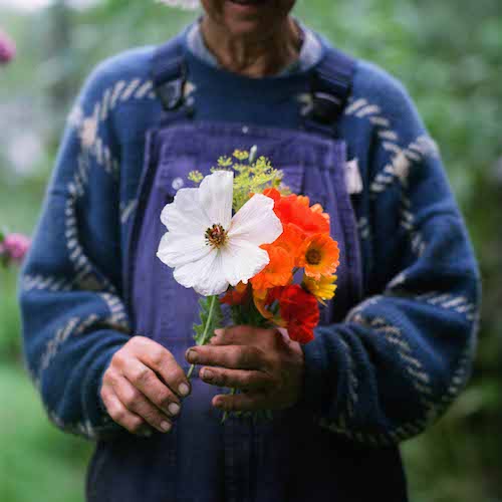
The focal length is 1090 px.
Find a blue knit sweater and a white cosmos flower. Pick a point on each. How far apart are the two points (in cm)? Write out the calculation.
Blue knit sweater: pixel (347, 355), depth: about 128.0 cm
White cosmos flower: pixel (216, 235), depth: about 104.5 cm
Gap across the image: about 20.1 cm
Depth gap = 128.0 - 104.5 = 23.5 cm
Total distance = sqrt(gap across the image^2 + depth gap^2) = sqrt(20.1^2 + 23.5^2) = 30.9 cm
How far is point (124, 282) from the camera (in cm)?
135.7
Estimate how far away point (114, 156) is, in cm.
138.9
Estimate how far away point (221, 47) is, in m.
1.404
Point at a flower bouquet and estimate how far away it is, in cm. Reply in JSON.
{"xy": [249, 249], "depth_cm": 103.3}
